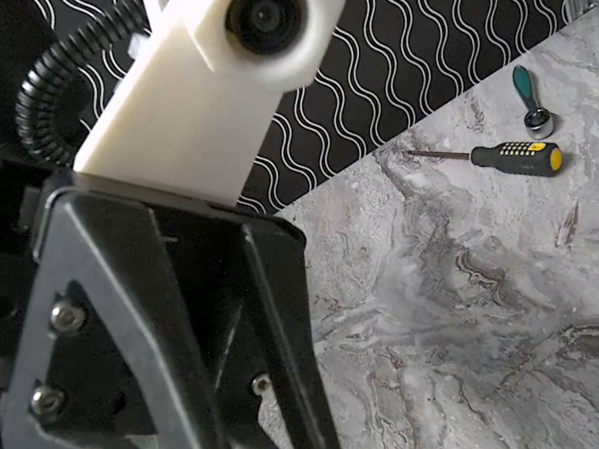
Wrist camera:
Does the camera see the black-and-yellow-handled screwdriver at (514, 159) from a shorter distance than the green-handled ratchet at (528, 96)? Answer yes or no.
yes
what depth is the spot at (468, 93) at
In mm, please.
674
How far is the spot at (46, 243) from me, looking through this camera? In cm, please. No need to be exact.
14
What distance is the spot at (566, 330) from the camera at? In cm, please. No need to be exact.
35
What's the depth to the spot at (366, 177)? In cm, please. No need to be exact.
64
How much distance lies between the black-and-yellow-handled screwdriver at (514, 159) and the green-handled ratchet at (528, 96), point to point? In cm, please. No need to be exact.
12
